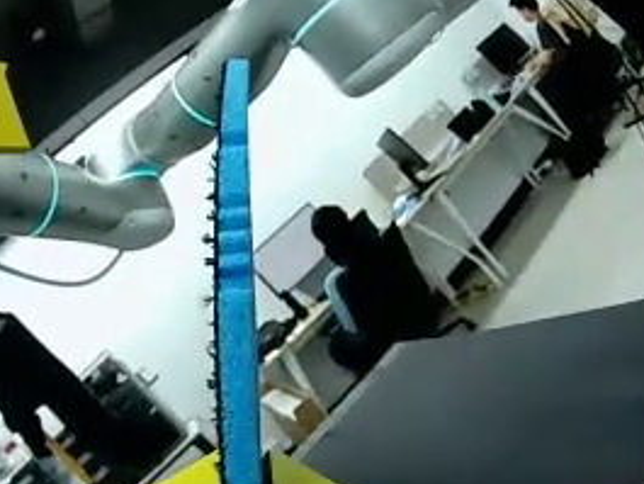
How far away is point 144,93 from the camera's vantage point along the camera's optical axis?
311.1 cm

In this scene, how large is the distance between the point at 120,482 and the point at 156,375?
0.764 metres

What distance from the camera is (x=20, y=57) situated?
285.3cm

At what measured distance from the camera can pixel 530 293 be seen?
2.690 meters

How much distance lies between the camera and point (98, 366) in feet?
8.933

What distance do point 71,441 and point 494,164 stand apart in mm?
3726

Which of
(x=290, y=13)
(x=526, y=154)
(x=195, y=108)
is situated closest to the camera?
(x=290, y=13)

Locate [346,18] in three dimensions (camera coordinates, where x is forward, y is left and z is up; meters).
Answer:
(0.470, -0.029, 0.218)

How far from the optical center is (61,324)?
2.970m

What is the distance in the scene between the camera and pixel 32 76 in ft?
9.443

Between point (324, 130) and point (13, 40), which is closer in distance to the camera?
point (13, 40)

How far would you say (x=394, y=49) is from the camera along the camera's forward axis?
481 mm

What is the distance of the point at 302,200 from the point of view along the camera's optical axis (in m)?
3.618

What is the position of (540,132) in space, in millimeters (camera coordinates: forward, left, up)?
(4350, -2029, 997)

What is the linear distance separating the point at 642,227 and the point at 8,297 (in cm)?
373.7

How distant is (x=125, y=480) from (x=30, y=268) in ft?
5.006

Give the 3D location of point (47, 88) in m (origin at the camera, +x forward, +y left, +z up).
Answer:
(2.902, 1.760, 1.027)

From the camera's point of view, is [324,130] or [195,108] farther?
[324,130]

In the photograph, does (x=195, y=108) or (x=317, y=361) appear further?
(x=317, y=361)

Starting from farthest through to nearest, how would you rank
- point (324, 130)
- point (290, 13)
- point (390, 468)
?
point (324, 130), point (390, 468), point (290, 13)

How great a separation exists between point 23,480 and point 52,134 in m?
2.116

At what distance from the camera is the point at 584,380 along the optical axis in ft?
1.617

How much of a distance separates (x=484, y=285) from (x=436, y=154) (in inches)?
42.77
